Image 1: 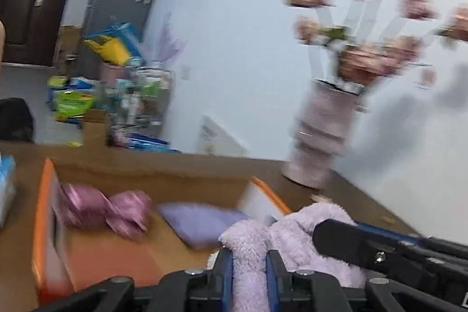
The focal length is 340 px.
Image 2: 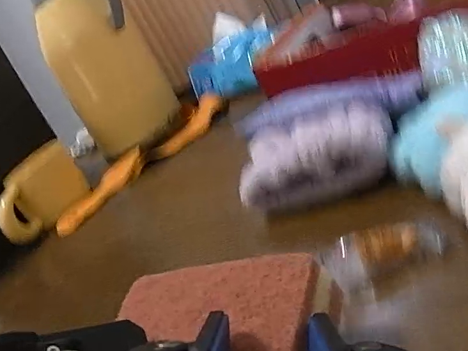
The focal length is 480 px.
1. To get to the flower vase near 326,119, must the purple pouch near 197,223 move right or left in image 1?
Right
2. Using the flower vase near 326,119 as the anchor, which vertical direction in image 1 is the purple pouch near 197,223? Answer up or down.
Down
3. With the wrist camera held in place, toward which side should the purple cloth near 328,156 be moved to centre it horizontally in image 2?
Left
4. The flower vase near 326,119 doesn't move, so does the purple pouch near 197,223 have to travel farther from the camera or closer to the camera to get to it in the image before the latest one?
Farther
